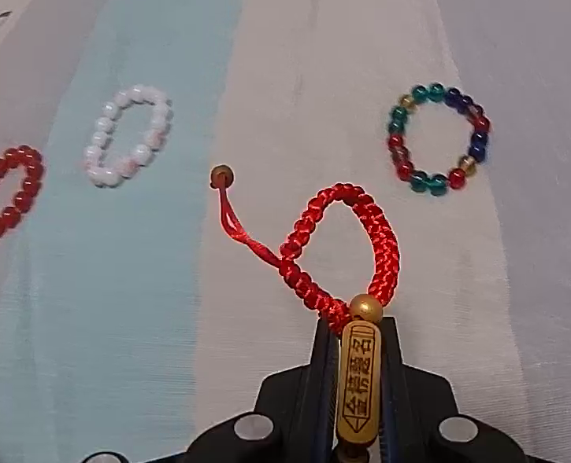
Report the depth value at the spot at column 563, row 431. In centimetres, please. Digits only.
17.0
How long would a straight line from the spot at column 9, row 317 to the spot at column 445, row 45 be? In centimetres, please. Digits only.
32.5
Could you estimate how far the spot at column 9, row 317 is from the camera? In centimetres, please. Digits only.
26.6
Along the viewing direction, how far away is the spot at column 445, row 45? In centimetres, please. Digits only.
28.2
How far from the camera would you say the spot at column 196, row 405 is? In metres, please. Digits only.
0.217
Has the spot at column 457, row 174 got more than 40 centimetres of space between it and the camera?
no
